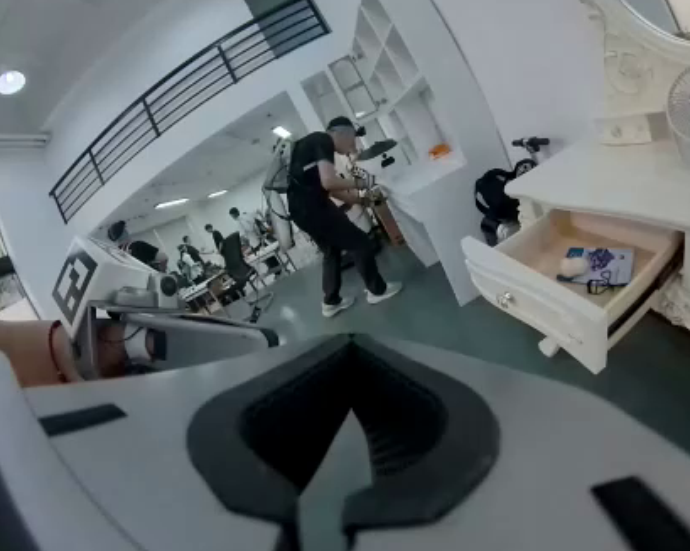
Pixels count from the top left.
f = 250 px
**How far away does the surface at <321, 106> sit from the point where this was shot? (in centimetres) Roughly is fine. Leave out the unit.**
319

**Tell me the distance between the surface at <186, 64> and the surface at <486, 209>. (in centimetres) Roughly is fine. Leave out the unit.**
487

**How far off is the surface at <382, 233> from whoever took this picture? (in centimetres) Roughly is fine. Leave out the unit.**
305

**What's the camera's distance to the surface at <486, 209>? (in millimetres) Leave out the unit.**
980

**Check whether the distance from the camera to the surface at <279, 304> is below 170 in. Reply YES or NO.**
YES.

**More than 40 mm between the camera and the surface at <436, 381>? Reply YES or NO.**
YES.

